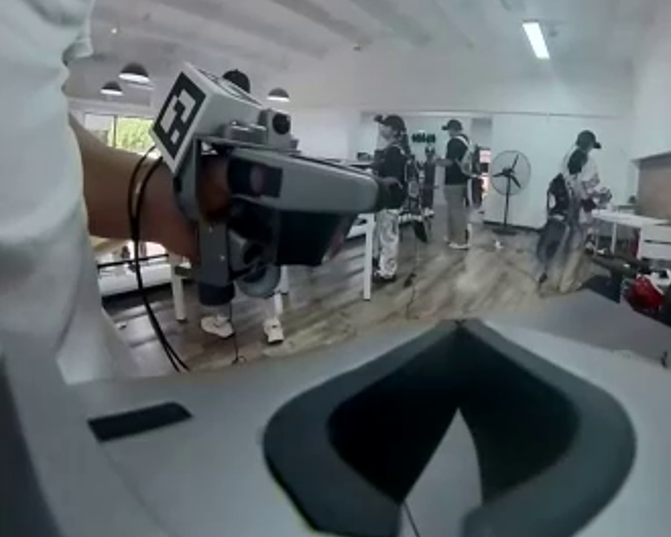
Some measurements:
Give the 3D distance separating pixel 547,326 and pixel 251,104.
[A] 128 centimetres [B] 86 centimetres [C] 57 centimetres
B

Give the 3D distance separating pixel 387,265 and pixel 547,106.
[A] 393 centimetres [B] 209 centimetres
A

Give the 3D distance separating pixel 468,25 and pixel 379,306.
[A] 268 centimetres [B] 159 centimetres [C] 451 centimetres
C

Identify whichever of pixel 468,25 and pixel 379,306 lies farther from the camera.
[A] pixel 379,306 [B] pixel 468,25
B

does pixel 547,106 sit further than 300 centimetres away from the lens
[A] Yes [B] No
A

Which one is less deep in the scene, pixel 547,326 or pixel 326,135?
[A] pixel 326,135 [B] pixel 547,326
B

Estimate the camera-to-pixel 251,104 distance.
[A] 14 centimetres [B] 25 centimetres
B

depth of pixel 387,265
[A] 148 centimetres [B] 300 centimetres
B

